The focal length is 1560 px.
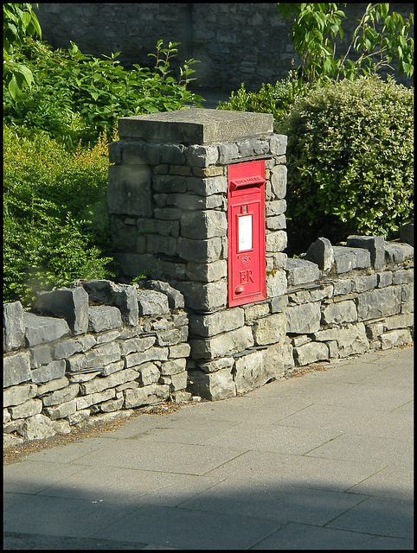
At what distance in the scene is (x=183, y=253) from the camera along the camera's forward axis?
42.4 feet

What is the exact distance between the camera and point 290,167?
56.1 feet

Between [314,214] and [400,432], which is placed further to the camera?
[314,214]

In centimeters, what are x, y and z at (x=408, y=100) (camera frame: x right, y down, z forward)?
(222, -195, 1722)

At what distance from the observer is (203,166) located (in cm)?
1241

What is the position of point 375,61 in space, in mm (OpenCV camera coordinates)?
(3258, -4206, 30437)

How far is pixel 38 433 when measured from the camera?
11172 mm

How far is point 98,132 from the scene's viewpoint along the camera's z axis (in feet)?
59.8

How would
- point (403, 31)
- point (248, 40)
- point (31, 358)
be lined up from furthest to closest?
point (248, 40) → point (403, 31) → point (31, 358)

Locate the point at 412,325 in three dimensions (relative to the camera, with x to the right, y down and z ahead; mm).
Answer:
(2275, 546, 17375)

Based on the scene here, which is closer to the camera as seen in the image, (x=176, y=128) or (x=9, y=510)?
(x=9, y=510)

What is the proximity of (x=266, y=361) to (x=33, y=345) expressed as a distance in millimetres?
3703

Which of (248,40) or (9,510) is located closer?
(9,510)

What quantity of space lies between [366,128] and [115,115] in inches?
136

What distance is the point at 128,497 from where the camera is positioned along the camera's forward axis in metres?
9.37

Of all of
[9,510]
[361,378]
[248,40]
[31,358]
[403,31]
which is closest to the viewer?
[9,510]

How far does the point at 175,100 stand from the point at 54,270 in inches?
256

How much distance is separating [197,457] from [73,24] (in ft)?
80.1

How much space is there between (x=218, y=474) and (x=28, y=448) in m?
1.58

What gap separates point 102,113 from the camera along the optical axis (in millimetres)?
18719

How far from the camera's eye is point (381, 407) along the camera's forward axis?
1291 centimetres

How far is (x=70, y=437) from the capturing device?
37.6 ft

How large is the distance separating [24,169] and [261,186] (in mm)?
2370
